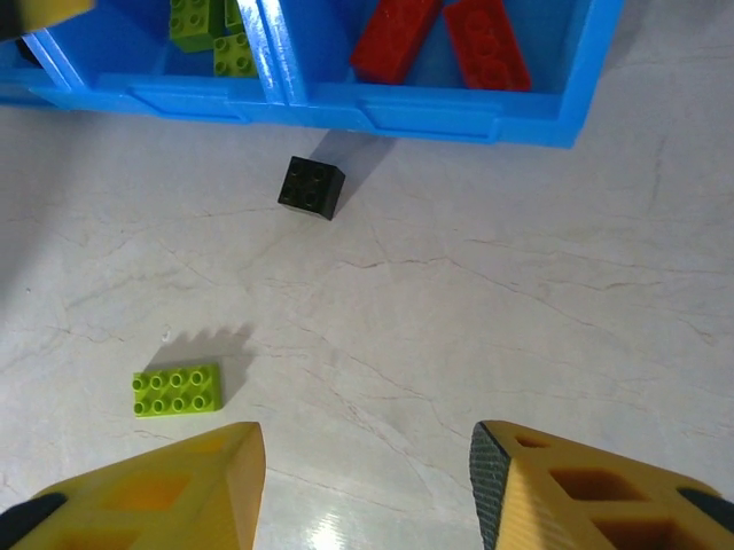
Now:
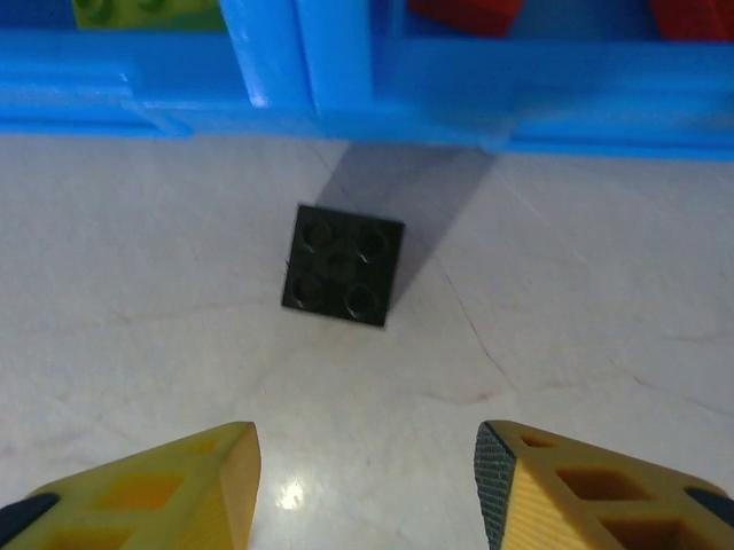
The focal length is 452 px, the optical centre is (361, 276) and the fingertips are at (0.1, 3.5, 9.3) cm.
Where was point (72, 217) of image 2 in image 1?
[195, 163]
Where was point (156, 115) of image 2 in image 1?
[237, 110]
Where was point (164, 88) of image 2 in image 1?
[239, 96]
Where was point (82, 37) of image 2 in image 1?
[215, 79]
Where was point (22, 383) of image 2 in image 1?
[155, 243]
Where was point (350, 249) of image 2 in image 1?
[310, 176]
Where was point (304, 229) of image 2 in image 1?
[292, 166]
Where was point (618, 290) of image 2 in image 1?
[446, 214]
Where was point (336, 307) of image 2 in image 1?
[300, 202]
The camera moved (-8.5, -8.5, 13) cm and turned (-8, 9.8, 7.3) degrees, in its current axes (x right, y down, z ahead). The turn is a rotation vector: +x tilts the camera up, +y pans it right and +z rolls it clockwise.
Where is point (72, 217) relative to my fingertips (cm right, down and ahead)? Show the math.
Match in image 1: (195, 163)
Lens distortion: small
Without the rotation = (195, 163) rotated by (8, -9.8, -7.3) degrees = (70, 110)
Parallax in y = 110 - 217 = -107 px
Pixels from centre = 110 - 276 = -166 px
Depth = (focal length * move down - pixels from centre * move ahead) / parallax = (452 * (-8.5) - (-166) * 13) / (-107) = (-3842 - (-2158)) / (-107) = -1684 / (-107) = 15.7 cm
Right of the camera: about -10.2 cm
Down from the camera: about -2.1 cm
Offset = (right, down, depth) - fingertips = (-10.2, -2.1, 15.7) - (0.1, 3.5, 9.3) = (-10.3, -5.6, 6.4) cm
If I closed now, would that point be between the fingertips? no
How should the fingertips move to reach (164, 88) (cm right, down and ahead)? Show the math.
Match in image 1: (239, 96)
Lens distortion: small
Without the rotation = (239, 96) rotated by (8, -9.8, -7.3) degrees = (109, 27)
Parallax in y = 27 - 88 = -61 px
Pixels from centre = 27 - 276 = -249 px
Depth = (focal length * move down - pixels from centre * move ahead) / parallax = (452 * (-8.5) - (-249) * 13) / (-61) = (-3842 - (-3237)) / (-61) = -605 / (-61) = 9.9 cm
Right of the camera = (x - centre x) * depth / focal length = (164 - 361) * 9.9 / 452 = -4.3 cm
Down from the camera = (y - centre y) * depth / focal length = (88 - 276) * 9.9 / 452 = -4.1 cm
Offset = (right, down, depth) - fingertips = (-4.3, -4.1, 9.9) - (0.1, 3.5, 9.3) = (-4.4, -7.6, 0.6) cm
If I closed now, would that point be between the fingertips? no
